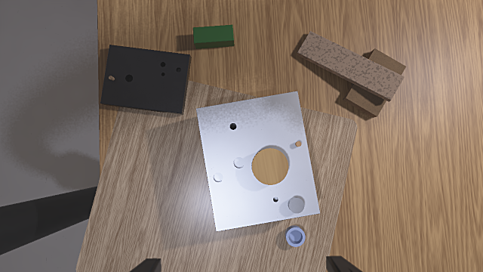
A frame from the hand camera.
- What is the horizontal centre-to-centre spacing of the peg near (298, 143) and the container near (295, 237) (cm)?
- 14.9 cm
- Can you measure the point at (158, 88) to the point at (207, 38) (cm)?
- 11.7 cm
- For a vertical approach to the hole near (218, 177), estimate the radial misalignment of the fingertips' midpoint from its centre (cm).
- 3.8 cm
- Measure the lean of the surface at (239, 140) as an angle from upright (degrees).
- 90°
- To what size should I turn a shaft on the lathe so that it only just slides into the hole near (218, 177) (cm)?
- 1.4 cm
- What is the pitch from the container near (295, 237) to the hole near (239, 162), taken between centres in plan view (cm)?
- 15.3 cm
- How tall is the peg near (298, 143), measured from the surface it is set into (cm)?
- 0.8 cm
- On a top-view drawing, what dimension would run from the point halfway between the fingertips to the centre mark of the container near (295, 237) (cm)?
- 12.5 cm
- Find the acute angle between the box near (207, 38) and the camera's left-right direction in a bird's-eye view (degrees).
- 4°
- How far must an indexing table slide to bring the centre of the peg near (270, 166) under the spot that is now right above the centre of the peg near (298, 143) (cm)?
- 5.3 cm
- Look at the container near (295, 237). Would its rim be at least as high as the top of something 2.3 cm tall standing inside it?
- no
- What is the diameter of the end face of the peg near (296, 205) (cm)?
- 2.2 cm
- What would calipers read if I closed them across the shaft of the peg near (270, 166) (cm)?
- 5.1 cm
